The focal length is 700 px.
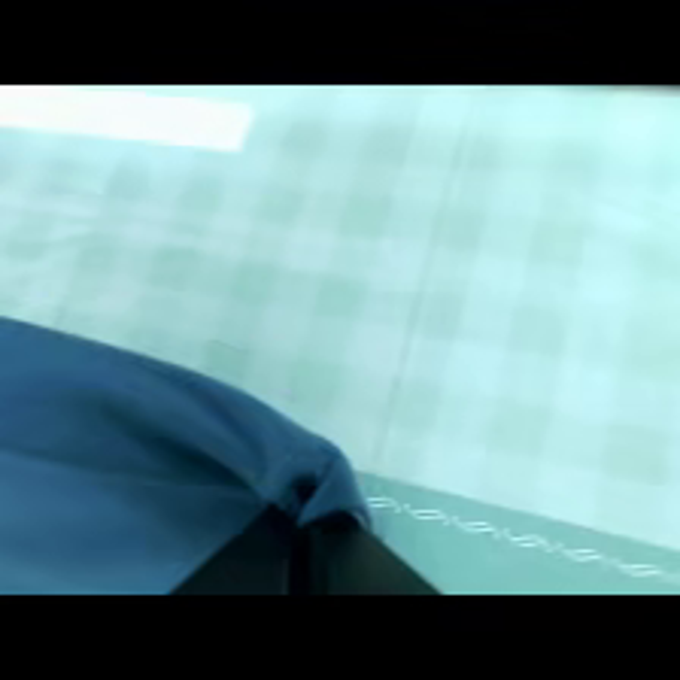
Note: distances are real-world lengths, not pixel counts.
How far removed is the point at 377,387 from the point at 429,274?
0.10 meters

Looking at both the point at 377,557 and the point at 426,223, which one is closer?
the point at 377,557

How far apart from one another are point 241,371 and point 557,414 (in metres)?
0.25

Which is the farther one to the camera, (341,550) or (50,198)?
(50,198)

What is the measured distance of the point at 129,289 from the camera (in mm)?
627

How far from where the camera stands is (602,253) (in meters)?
0.54

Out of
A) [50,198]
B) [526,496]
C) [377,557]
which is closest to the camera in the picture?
[377,557]

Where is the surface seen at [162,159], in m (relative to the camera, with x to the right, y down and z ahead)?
(-0.127, -0.209, 0.665)

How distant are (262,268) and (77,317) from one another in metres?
0.18

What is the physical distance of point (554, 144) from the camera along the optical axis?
579 millimetres

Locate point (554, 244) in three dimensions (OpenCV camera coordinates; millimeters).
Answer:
(204, -105, 548)

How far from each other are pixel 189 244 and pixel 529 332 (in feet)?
0.99

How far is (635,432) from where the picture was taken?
1.596 ft

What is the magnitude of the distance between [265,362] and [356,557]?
1.408 feet

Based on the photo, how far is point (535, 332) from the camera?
1.734 feet

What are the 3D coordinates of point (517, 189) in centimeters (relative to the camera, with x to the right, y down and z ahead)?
(18.2, -15.4, 57.1)

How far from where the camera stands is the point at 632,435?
1.596 ft

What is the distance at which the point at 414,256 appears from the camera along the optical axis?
57.3 centimetres

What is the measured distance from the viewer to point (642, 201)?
543 mm

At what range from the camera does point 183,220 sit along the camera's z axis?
2.089 ft

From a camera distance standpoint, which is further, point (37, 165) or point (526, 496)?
point (37, 165)

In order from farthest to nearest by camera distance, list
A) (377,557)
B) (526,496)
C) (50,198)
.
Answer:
(50,198) > (526,496) > (377,557)

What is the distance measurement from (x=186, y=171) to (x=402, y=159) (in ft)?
0.66
